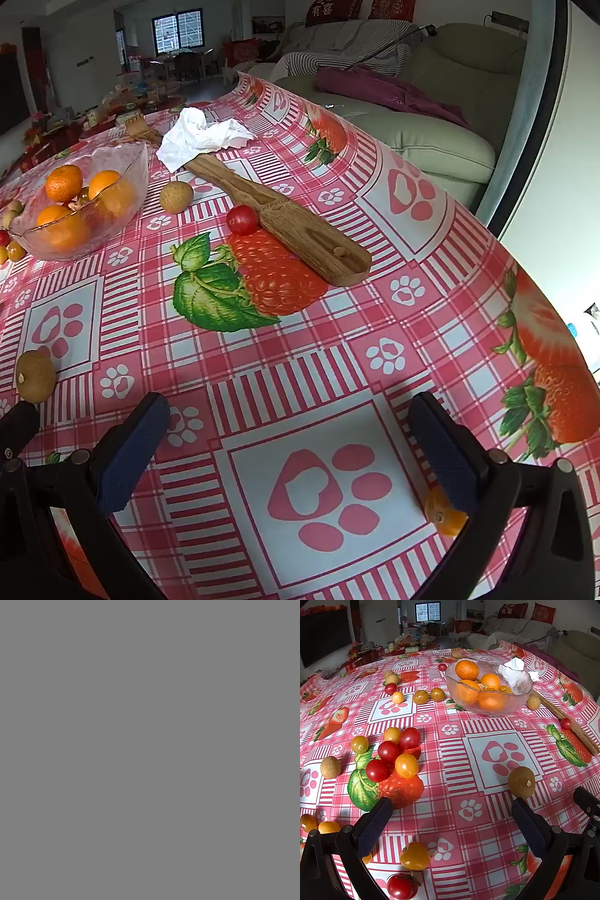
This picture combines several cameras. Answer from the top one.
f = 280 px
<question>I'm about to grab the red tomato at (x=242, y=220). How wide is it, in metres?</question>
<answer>0.019 metres</answer>
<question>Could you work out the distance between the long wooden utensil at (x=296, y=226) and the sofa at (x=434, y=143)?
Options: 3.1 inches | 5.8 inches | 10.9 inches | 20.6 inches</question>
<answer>20.6 inches</answer>
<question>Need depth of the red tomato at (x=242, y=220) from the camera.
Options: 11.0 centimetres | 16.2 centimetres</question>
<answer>16.2 centimetres</answer>
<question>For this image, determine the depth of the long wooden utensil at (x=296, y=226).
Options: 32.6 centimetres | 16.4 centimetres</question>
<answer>16.4 centimetres</answer>
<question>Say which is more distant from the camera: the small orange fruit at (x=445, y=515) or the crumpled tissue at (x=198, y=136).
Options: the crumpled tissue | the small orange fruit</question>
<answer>the crumpled tissue</answer>
